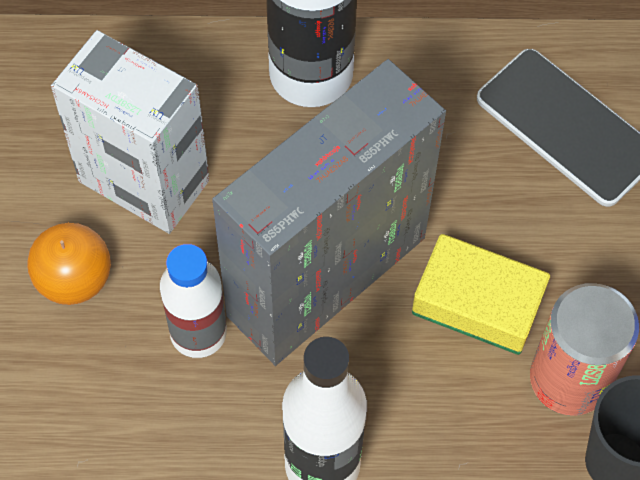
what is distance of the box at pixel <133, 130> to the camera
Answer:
112.8 cm
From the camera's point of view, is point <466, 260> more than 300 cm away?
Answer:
no
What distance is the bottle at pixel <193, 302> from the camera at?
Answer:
112.7 cm
